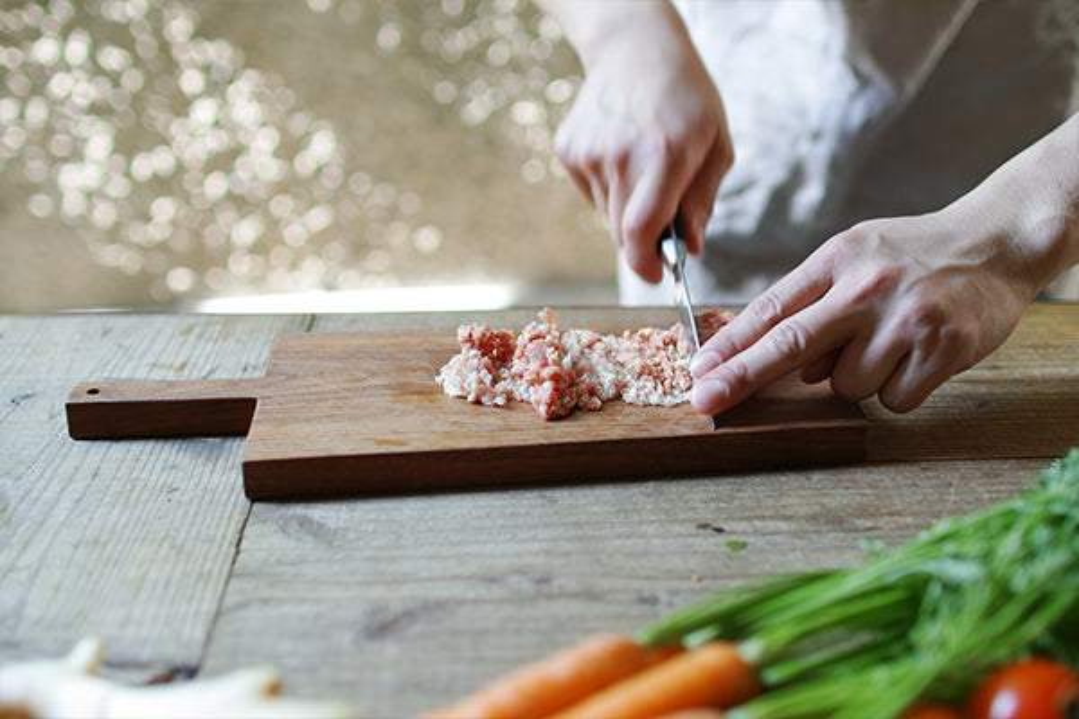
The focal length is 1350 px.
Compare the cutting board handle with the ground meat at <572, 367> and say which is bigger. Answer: ground meat
